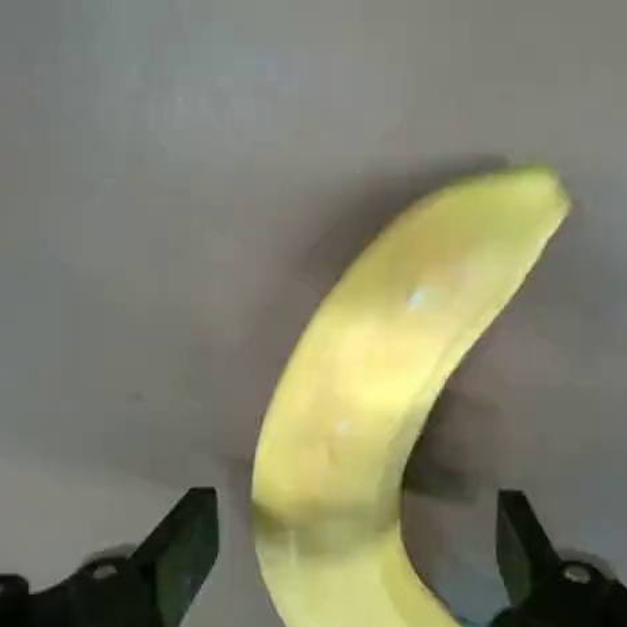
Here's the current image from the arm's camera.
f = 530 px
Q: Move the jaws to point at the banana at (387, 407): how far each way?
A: 0.009 m right, 0.036 m up
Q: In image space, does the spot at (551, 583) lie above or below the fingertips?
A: below
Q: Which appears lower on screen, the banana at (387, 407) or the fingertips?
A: the fingertips
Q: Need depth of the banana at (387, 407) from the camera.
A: 0.125 m
